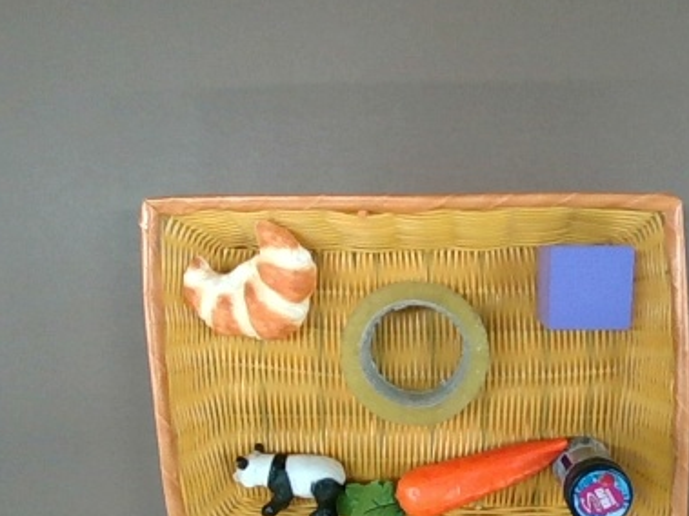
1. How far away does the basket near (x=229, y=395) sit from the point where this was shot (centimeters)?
58.2 centimeters
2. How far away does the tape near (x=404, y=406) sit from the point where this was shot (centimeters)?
53.7 centimeters
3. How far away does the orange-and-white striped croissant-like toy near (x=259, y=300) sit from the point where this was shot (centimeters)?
52.6 centimeters
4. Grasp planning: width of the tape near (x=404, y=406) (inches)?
4.4 inches
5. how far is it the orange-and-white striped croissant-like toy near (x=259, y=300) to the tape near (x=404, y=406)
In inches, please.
5.3 inches
